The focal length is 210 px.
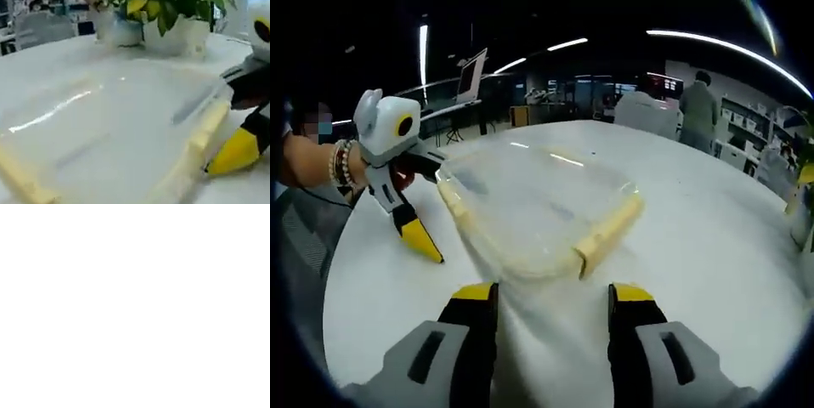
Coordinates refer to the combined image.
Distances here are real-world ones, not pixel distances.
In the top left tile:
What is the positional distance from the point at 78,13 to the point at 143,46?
5154 mm

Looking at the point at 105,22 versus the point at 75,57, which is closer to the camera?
the point at 75,57

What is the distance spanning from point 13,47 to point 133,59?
2509 mm

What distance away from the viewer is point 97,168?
0.172 m

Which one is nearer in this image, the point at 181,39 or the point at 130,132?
the point at 130,132

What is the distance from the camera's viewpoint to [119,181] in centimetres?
15.8

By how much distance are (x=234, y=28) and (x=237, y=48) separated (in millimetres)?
4480

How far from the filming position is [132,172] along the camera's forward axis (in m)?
0.168

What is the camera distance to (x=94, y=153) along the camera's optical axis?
0.190m

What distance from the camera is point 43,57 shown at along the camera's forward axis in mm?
640

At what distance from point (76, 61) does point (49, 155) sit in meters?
0.400

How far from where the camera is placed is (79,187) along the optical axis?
15.1 centimetres

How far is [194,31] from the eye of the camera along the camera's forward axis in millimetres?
536

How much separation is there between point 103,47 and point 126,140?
58.3 centimetres

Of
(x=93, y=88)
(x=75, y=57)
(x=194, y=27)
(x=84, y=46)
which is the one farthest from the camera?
(x=84, y=46)

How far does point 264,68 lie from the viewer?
0.203 m

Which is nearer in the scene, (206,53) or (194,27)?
(194,27)

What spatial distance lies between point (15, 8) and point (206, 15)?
536.2 cm

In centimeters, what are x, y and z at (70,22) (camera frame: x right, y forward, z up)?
(-80.2, 254.8, 106.8)

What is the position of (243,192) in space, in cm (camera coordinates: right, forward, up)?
(9.6, 15.2, -7.1)

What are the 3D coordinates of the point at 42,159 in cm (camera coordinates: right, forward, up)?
(-8.8, 18.1, -5.2)

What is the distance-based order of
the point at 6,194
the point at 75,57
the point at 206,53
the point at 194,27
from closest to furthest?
the point at 6,194, the point at 194,27, the point at 75,57, the point at 206,53

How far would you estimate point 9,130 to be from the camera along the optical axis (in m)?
0.229
